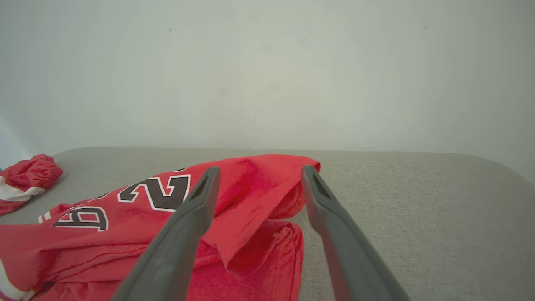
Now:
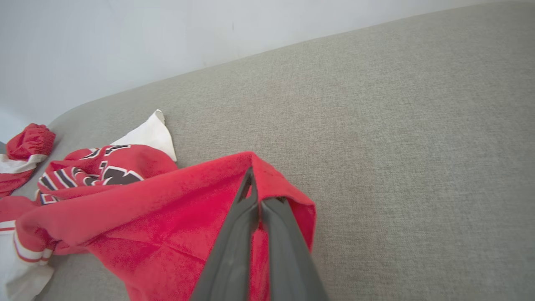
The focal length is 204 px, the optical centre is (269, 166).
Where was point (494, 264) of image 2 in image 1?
out of view
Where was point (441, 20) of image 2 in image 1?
[426, 162]
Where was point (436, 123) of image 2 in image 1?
[429, 256]
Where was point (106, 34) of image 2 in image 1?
[145, 97]
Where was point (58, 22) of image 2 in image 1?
[106, 76]
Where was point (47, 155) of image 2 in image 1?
[45, 190]
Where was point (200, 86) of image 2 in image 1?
hidden
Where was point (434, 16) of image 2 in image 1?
[420, 156]
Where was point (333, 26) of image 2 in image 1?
[336, 141]
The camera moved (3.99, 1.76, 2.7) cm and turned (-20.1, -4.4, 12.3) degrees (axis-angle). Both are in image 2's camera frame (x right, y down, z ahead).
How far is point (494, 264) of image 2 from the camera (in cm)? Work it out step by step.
Same point in image 1: out of view, so can't triangulate
Depth ≈ 11.2 cm
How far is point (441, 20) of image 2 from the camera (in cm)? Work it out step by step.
Same point in image 1: (426, 162)
Lens distortion: too large to triangulate
Depth ≈ 25.8 cm
